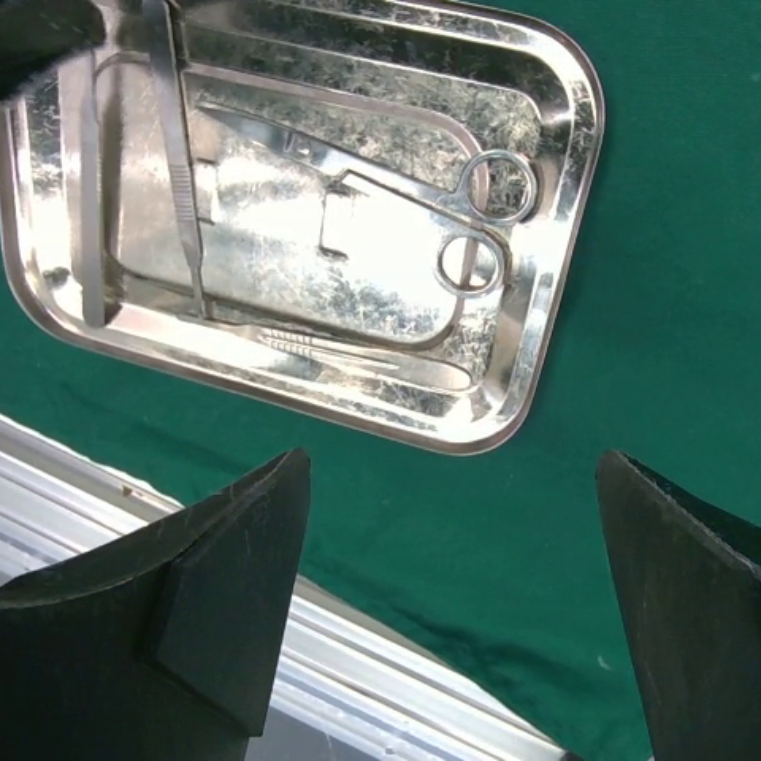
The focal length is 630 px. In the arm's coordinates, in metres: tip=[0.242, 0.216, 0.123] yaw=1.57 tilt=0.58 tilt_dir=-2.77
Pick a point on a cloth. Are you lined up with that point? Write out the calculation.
Cloth: at (750, 341)
Going straight down, the gripper lands at: (519, 347)
Error right in the picture ≈ 0.085 m
Error up in the picture ≈ 0.007 m
Picture right, in the arm's axes = (cos(yaw), sin(yaw)) = (cos(1.57), sin(1.57)) = (0.001, 1.000)
Picture up, in the arm's axes = (-sin(yaw), cos(yaw)) = (-1.000, 0.001)
Move = error right × picture right + error up × picture up = 0.085 × (0.001, 1.000) + 0.007 × (-1.000, 0.001) = (-0.007, 0.085) m
Goal = tip + move = (0.242, 0.216) + (-0.007, 0.085) = (0.235, 0.301) m
Distance to move = √((-0.007)² + 0.085²) = 0.085 m
Lined up (within 0.02 m)? 0.085 ≥ 0.02, so no
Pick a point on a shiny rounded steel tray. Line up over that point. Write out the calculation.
Shiny rounded steel tray: at (390, 157)
Going straight down, the gripper lands at: (519, 347)
Error right in the picture ≈ -0.051 m
Error up in the picture ≈ 0.072 m
Picture right, in the arm's axes = (cos(yaw), sin(yaw)) = (cos(1.57), sin(1.57)) = (0.001, 1.000)
Picture up, in the arm's axes = (-sin(yaw), cos(yaw)) = (-1.000, 0.001)
Move = error right × picture right + error up × picture up = -0.051 × (0.001, 1.000) + 0.072 × (-1.000, 0.001) = (-0.072, -0.051) m
Goal = tip + move = (0.242, 0.216) + (-0.072, -0.051) = (0.170, 0.165) m
Distance to move = √((-0.072)² + (-0.051)²) = 0.088 m
Lined up to begin with (within 0.02 m)? 0.088 ≥ 0.02, so no
